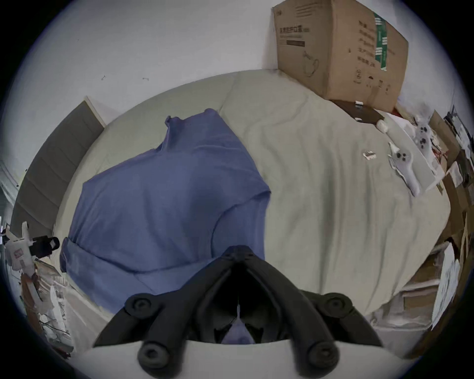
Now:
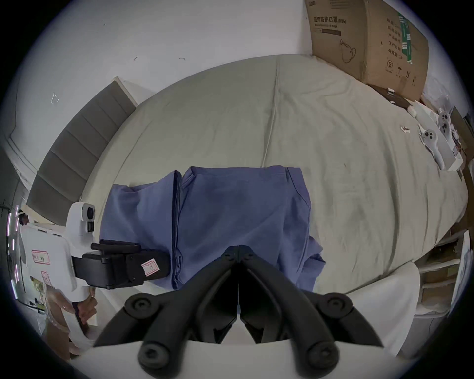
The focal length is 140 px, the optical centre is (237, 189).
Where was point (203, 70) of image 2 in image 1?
[166, 90]
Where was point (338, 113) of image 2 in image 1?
[276, 149]
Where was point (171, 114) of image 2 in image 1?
[122, 149]
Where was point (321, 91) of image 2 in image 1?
[265, 118]
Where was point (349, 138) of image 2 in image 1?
[279, 187]
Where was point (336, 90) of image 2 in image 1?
[285, 114]
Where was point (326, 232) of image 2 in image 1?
hidden
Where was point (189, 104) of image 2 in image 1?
[138, 138]
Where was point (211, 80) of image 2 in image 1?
[166, 105]
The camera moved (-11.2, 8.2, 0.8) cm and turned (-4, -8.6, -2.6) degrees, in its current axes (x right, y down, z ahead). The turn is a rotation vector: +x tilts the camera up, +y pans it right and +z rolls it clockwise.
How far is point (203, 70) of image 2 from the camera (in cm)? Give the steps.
Same point in image 1: (166, 90)
Lens distortion: too large to triangulate
Depth by eye: about 75.2 cm
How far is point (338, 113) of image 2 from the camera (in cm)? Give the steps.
Same point in image 1: (276, 149)
Lens distortion: too large to triangulate
Depth by eye: about 23.3 cm
